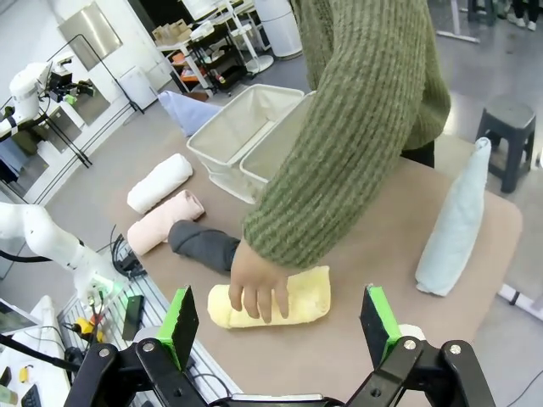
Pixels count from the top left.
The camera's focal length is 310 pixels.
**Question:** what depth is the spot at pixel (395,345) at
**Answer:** about 95 mm

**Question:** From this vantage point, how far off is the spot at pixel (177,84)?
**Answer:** about 3640 mm

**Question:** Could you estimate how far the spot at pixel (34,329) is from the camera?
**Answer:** about 861 mm

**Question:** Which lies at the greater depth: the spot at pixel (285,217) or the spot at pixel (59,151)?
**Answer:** the spot at pixel (59,151)

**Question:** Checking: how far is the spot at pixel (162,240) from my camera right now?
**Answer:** about 769 mm

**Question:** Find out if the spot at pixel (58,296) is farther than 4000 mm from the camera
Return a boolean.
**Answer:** false

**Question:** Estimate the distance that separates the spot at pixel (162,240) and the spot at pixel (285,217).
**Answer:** about 542 mm

